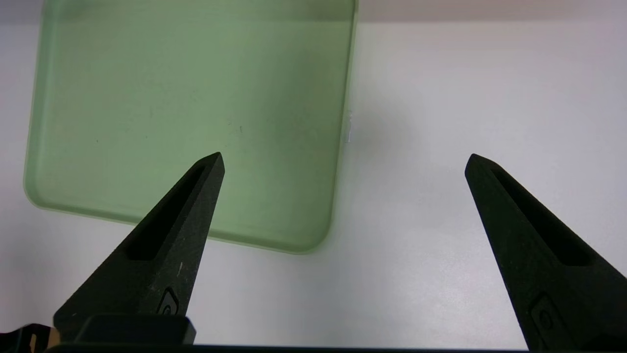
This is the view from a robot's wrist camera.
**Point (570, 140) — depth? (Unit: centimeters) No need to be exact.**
26 centimeters.

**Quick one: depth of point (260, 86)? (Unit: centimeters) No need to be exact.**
32 centimeters.

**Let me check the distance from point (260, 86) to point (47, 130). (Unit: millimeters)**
283 millimeters.

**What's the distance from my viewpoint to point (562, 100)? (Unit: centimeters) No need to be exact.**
26 centimeters.

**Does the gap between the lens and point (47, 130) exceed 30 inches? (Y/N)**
N.

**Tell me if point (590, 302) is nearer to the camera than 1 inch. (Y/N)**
N.

